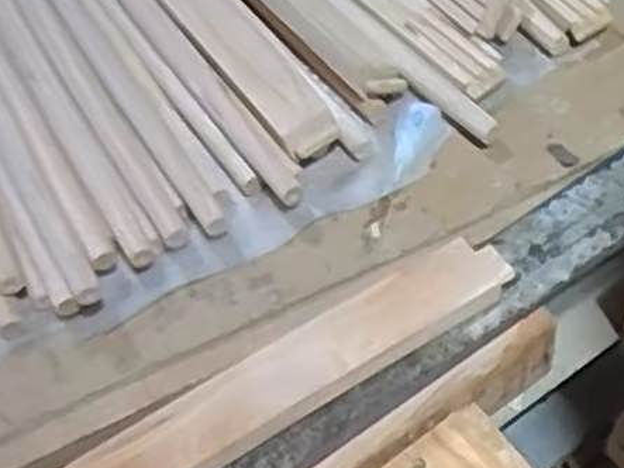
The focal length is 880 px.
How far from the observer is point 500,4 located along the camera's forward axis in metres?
0.715

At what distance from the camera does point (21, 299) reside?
67.2cm

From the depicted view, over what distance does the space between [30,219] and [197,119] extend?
0.480 feet

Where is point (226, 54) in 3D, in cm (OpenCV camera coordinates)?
(-6.5, -14.1, 74.6)

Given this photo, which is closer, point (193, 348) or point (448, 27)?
point (193, 348)

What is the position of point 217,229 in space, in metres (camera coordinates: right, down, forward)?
(-0.067, -0.002, 0.675)

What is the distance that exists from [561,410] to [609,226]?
359 mm

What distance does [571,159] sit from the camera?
0.684m

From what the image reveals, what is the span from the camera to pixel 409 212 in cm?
67.8

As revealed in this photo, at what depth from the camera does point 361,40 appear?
73.9 centimetres

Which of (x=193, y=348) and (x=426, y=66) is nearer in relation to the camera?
(x=193, y=348)

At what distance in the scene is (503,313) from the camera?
550mm

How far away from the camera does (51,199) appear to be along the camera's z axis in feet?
2.303

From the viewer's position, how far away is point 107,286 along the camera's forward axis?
26.63 inches

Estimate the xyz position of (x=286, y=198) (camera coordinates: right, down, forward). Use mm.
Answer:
(-16, -25, 664)

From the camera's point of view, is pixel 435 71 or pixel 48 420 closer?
pixel 48 420

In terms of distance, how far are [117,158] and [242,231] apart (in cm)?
11.7

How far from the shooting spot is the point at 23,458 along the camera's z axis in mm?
623

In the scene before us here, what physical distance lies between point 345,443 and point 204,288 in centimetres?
18.8

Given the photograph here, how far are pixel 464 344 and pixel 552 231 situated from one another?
0.103 meters

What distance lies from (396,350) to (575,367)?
0.185 meters
